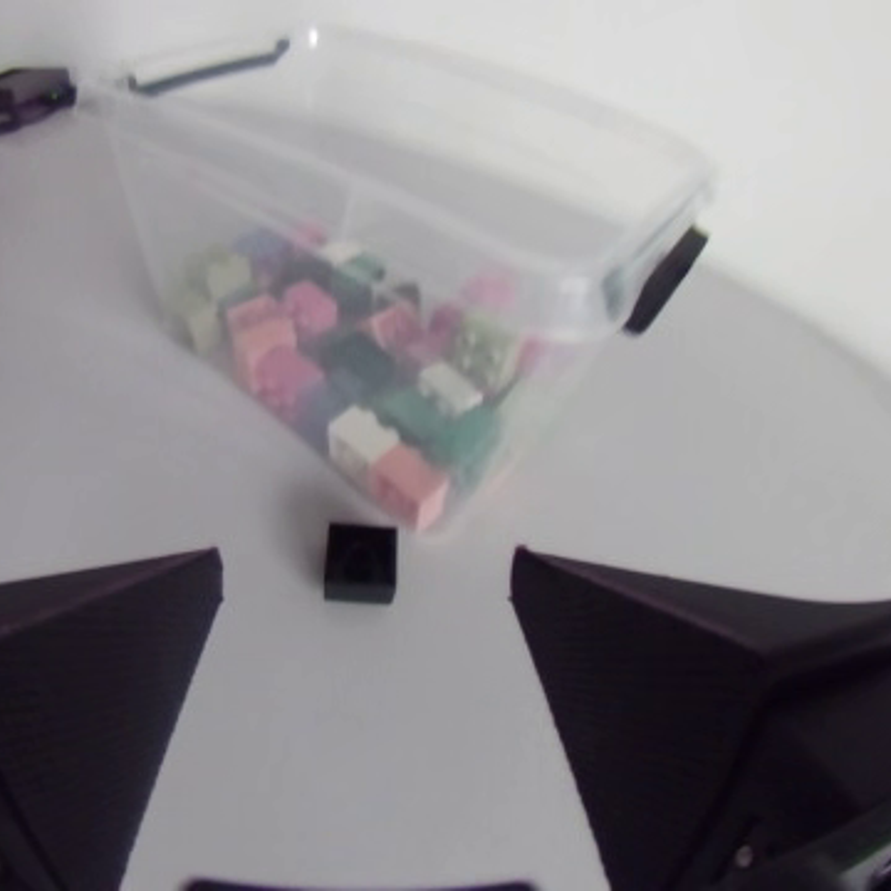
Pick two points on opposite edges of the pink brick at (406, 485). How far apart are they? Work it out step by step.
Real size ≈ 3.9 cm
Edges: (377, 461), (440, 513)
Apparent size = √((440 − 377)² + (513 − 461)²) = 82 px
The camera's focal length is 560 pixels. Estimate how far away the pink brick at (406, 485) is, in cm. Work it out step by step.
Distance = focal length × real size / apparent size = 560 × 3.9 / 82 = 26.6 cm
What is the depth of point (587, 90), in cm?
46.5
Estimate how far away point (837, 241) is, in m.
0.402
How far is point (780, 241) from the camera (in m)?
0.444
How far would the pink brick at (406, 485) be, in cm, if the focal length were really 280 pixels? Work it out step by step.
Distance = focal length × real size / apparent size = 280 × 3.9 / 82 = 13.3 cm
